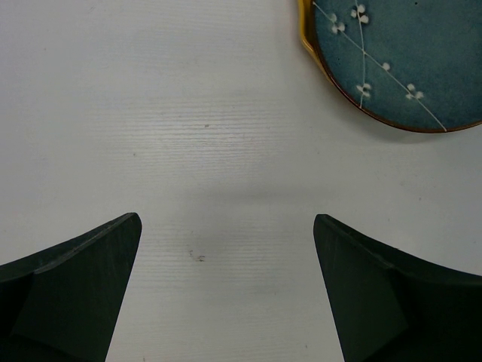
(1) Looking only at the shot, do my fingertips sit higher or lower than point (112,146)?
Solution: Lower
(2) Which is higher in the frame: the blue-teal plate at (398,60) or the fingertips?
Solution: The blue-teal plate at (398,60)
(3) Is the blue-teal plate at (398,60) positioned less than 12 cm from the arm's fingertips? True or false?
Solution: False
